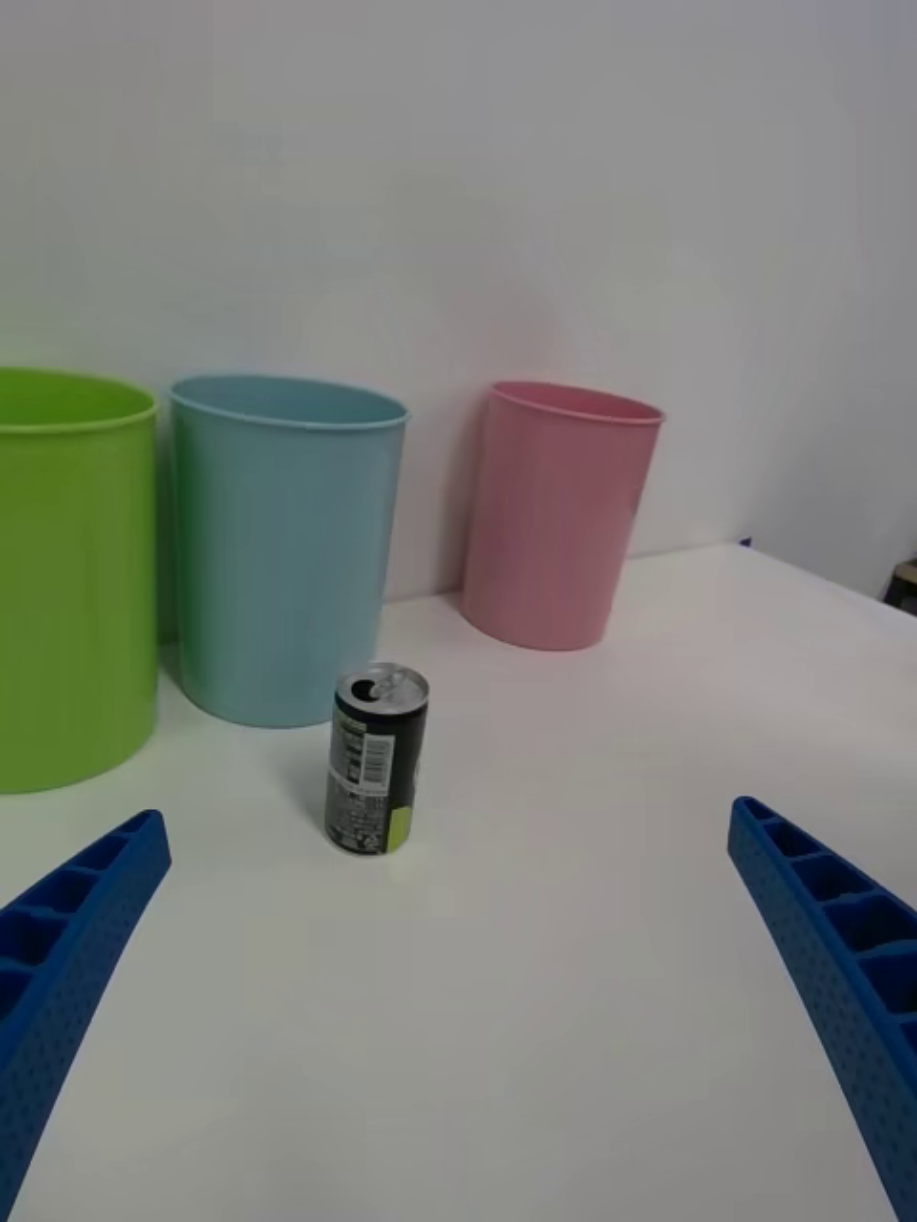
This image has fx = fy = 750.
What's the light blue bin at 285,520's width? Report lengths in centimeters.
About 14.1 centimeters
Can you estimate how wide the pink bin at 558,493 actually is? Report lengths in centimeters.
About 14.4 centimeters
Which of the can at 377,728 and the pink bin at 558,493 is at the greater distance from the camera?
The pink bin
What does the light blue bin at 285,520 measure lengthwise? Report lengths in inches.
About 10.4 inches
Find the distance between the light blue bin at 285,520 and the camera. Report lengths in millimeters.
About 472 millimeters
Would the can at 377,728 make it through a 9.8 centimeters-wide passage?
Yes
